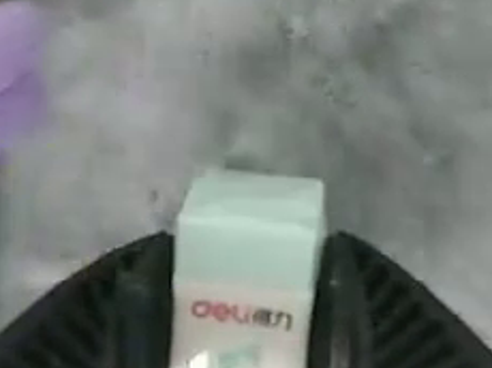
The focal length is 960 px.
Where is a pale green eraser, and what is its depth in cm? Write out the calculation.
Location: (251, 227)
Opposite edges: (176, 224), (323, 237)
Span in pixels = sqrt((323 - 176)**2 + (237 - 224)**2) = 148 px
Physical span ~ 1.8 cm
Distance from the camera = focal length * physical span / span in pixels = 960 * 1.8 / 148 = 11.7 cm
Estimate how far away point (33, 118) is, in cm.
13.6
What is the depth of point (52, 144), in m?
0.136
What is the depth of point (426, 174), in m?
0.133
